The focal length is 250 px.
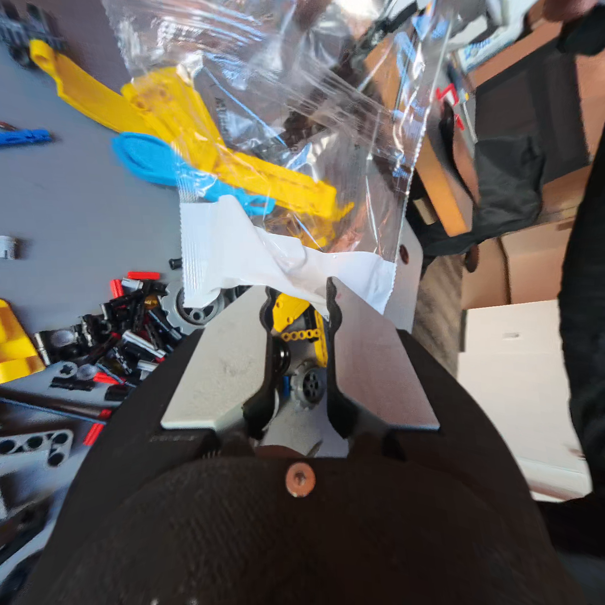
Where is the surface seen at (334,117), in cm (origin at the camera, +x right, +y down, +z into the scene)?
(1.8, -10.5, 14.3)

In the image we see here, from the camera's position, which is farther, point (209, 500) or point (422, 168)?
point (422, 168)

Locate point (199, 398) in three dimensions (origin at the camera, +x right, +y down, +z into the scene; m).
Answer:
(-0.028, 0.026, 0.069)

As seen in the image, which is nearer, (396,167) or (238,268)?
(238,268)

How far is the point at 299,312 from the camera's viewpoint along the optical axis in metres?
0.221

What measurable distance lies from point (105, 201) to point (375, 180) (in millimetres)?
160

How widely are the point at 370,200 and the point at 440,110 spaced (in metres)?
0.410

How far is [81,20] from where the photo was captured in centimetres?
15.0

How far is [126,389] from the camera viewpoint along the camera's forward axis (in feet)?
0.439

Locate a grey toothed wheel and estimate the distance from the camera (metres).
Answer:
[180,320], 0.152 metres

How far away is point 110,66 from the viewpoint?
0.157m

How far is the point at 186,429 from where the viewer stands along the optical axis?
0.063m

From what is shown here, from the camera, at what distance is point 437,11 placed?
0.477 feet

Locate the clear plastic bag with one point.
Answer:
[288,137]

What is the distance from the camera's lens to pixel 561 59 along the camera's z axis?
0.783 meters

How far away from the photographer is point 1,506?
0.326 ft

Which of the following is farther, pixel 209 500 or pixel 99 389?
pixel 99 389

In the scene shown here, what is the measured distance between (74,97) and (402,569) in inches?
8.76

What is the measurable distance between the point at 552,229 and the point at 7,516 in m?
7.130
